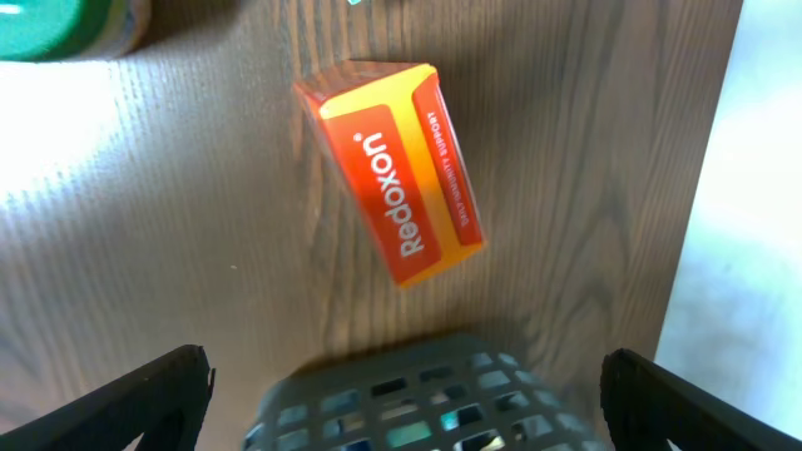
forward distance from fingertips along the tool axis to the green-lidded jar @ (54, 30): 7.9 centimeters
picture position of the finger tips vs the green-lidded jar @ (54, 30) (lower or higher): lower
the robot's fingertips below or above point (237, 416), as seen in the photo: above
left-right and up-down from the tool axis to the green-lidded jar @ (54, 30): left 11.6 centimeters, up 7.2 centimeters
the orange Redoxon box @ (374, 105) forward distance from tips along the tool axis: 5.1 centimeters
